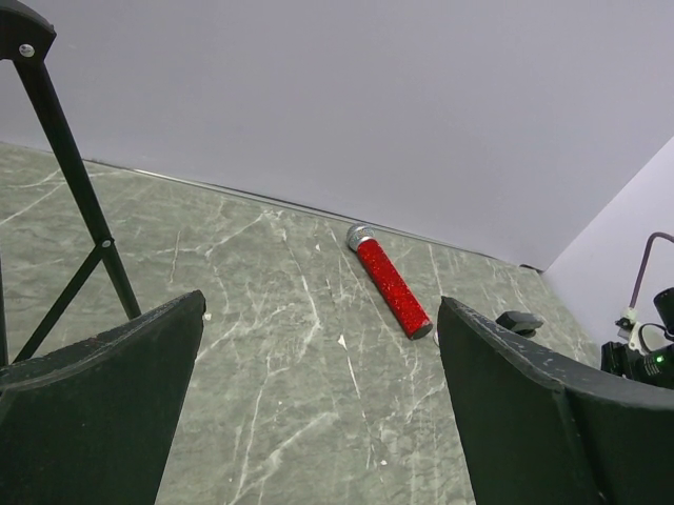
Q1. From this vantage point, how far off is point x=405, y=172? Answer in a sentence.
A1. The picture puts point x=405, y=172 at a depth of 78.6 centimeters.

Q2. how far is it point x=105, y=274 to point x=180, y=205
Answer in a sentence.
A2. The distance from point x=105, y=274 to point x=180, y=205 is 18.5 centimeters.

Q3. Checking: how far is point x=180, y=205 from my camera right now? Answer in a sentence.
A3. The camera is separated from point x=180, y=205 by 63.3 centimeters.

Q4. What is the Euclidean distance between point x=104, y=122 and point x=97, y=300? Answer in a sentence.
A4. Between point x=104, y=122 and point x=97, y=300, the distance is 33.0 centimeters.

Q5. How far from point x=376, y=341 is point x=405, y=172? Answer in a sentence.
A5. The real-world distance between point x=405, y=172 and point x=376, y=341 is approximately 35.5 centimeters.

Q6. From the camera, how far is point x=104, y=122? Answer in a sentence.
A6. In camera coordinates, point x=104, y=122 has a depth of 63.4 centimeters.

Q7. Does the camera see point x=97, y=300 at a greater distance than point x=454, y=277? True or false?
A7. False.

